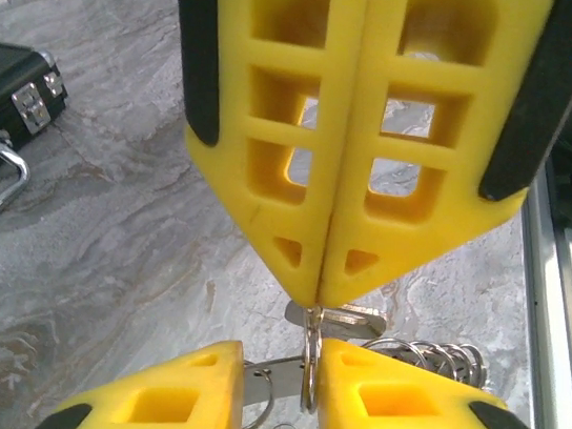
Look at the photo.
(1) What is the distance between the camera and the table at pixel 140,249? Use cm. A rough figure will do.
Solution: About 30 cm
(2) What is the distance between the camera and the spot at pixel 295,406? Use cm. A rough figure will do.
Solution: About 23 cm
(3) What is the distance between the camera and the spot at pixel 326,288? Use cm. A rough figure will do.
Solution: About 7 cm
(4) What is the distance between the camera and the spot at pixel 440,120? Use cm. A rough figure will do.
Solution: About 6 cm
(5) What is the distance between the camera and the spot at pixel 224,243? Use cm. A rough figure will do.
Solution: About 30 cm
